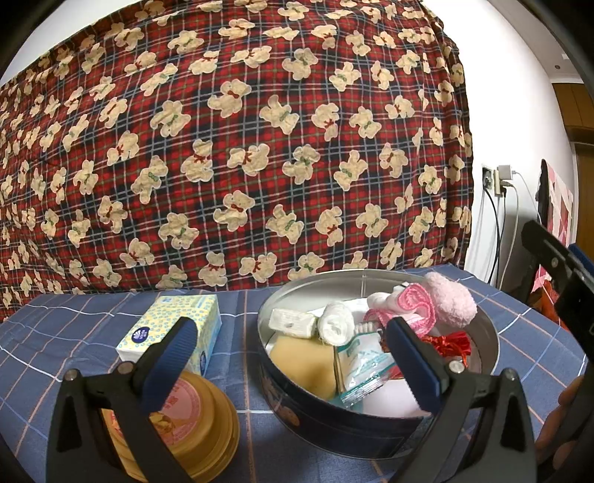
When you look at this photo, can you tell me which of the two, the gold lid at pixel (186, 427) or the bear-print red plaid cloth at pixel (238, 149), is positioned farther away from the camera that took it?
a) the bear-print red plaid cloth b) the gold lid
a) the bear-print red plaid cloth
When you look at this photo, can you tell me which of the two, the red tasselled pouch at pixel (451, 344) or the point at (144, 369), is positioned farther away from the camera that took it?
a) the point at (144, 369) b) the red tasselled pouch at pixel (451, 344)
b) the red tasselled pouch at pixel (451, 344)
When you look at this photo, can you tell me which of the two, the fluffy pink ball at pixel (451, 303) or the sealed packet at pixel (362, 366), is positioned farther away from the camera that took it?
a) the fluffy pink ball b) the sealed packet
a) the fluffy pink ball
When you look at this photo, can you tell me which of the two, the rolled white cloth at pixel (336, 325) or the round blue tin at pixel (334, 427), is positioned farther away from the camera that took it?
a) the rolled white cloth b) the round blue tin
a) the rolled white cloth
